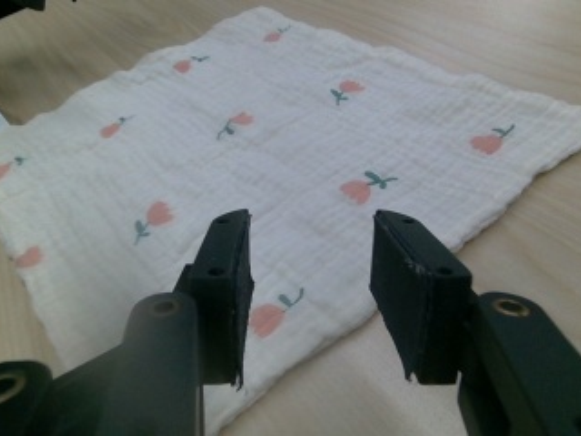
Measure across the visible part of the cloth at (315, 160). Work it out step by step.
Real size ≈ 28.0 cm
Opposite edges: (40, 317), (468, 74)
Size in pixels = √((468 - 40)² + (317 - 74)²) = 492 px
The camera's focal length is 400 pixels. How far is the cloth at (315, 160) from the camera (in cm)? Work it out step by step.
Depth = focal length × real size / size in pixels = 400 × 28.0 / 492 = 22.8 cm
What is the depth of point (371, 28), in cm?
30.5
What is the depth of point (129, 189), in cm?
23.5
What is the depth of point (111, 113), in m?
0.29
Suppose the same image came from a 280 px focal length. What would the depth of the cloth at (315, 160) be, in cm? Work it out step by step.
Depth = focal length × real size / size in pixels = 280 × 28.0 / 492 = 15.9 cm
